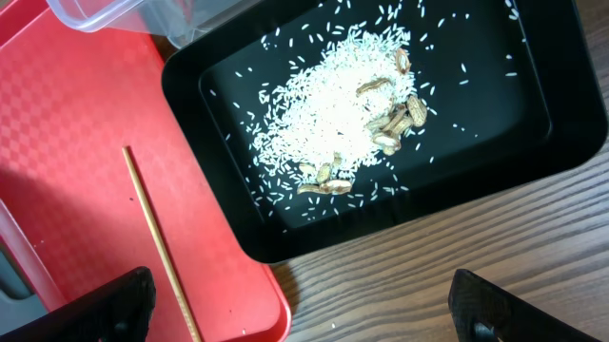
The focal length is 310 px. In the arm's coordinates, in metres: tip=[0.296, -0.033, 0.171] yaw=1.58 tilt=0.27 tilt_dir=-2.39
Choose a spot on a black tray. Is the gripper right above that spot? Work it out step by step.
Black tray: at (529, 115)
Where the gripper would land: (340, 164)
Gap right in the image ≈ 0.140 m
Gap up in the image ≈ 0.045 m
Image right, in the arm's axes = (cos(yaw), sin(yaw)) = (cos(1.58), sin(1.58)) = (-0.009, 1.000)
Image up, in the arm's axes = (-sin(yaw), cos(yaw)) = (-1.000, -0.009)
Move = gap right × image right + gap up × image up = 0.140 × (-0.009, 1.000) + 0.045 × (-1.000, -0.009) = (-0.046, 0.140) m
Target = tip + move = (0.296, -0.033) + (-0.046, 0.140) = (0.250, 0.107) m
Distance to move = √((-0.046)² + 0.140²) = 0.147 m
Lined up (within 0.02 m)? 0.147 ≥ 0.02, so no
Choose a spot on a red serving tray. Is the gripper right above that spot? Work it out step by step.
Red serving tray: at (83, 105)
Where the gripper would land: (340, 164)
Gap right in the image ≈ -0.259 m
Gap up in the image ≈ 0.046 m
Image right, in the arm's axes = (cos(yaw), sin(yaw)) = (cos(1.58), sin(1.58)) = (-0.009, 1.000)
Image up, in the arm's axes = (-sin(yaw), cos(yaw)) = (-1.000, -0.009)
Move = gap right × image right + gap up × image up = -0.259 × (-0.009, 1.000) + 0.046 × (-1.000, -0.009) = (-0.044, -0.259) m
Target = tip + move = (0.296, -0.033) + (-0.044, -0.259) = (0.252, -0.292) m
Distance to move = √((-0.044)² + (-0.259)²) = 0.263 m
Lined up (within 0.02 m)? 0.263 ≥ 0.02, so no
